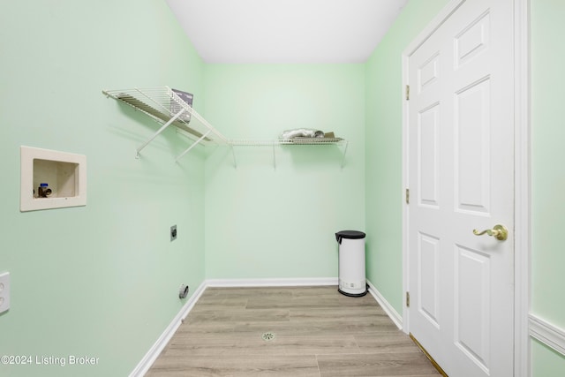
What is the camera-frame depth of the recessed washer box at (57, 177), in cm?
81.9
